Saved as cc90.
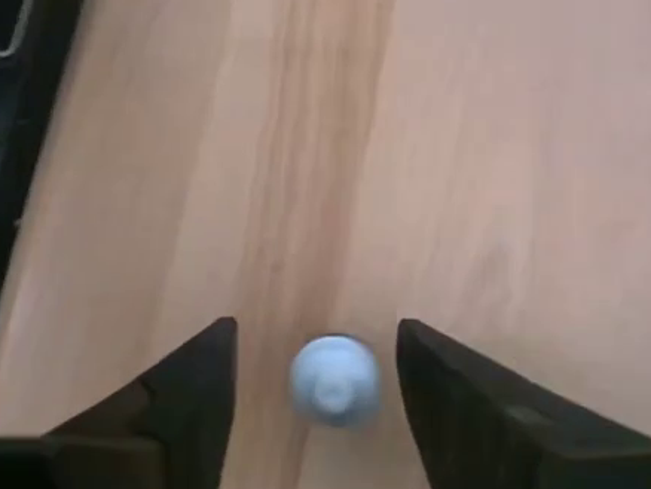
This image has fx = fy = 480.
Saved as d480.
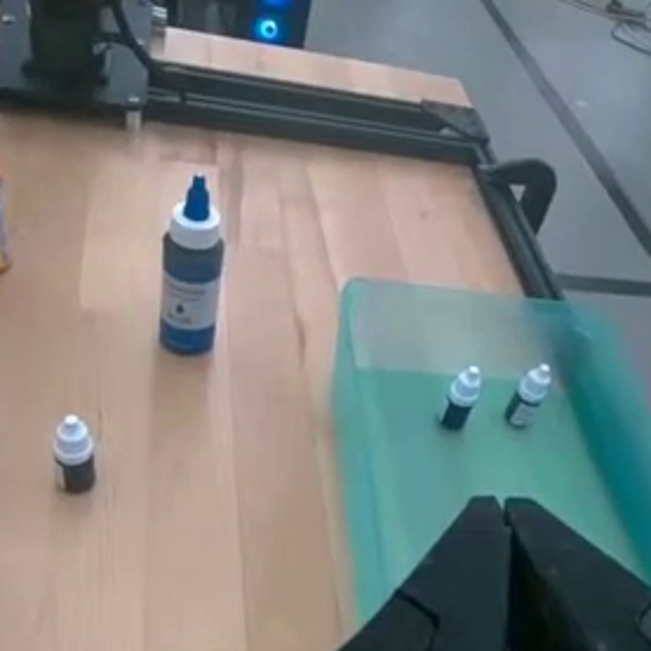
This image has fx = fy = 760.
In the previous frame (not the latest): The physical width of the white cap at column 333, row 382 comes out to 18 millimeters.
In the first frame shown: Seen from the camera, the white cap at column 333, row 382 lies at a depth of 91 millimeters.
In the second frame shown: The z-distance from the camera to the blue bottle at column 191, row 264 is 435 millimeters.
